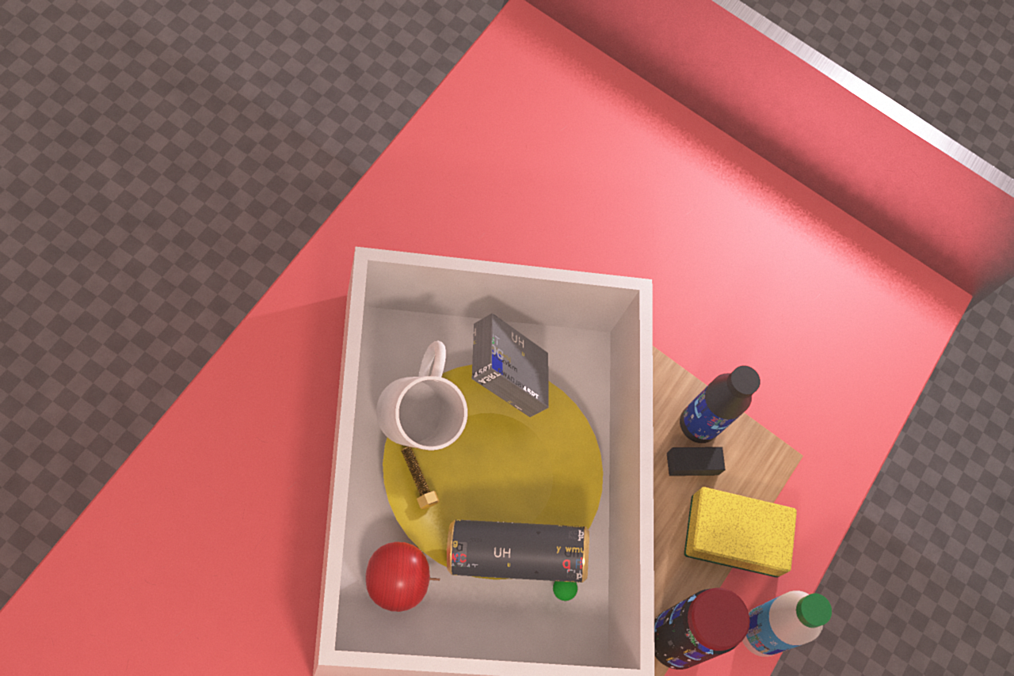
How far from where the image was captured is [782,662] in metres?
2.009

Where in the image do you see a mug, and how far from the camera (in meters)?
(423, 406), 1.301 meters

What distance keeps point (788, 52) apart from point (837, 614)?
40.77 inches

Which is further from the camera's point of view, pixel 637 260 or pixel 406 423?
pixel 637 260

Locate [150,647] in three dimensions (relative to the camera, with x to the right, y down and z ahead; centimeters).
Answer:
(-33.3, 29.0, 120.8)

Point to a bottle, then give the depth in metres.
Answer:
(787,622), 1.215 metres

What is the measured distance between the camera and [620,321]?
1.366 meters

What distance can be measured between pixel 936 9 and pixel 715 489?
156.1 cm

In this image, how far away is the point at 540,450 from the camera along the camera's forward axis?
1339mm

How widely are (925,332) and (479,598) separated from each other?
61.0 cm

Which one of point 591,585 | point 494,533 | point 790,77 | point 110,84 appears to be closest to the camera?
point 494,533

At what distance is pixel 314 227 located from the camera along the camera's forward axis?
2133 mm

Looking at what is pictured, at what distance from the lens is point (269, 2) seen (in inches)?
89.53

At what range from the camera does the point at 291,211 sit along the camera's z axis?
213.6 centimetres

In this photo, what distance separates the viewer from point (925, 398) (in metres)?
2.224

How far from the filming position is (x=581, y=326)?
1.395 metres

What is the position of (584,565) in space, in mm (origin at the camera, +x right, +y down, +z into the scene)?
(72, 214, 1211)

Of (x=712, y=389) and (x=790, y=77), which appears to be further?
(x=790, y=77)

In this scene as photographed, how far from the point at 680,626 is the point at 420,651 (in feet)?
0.828
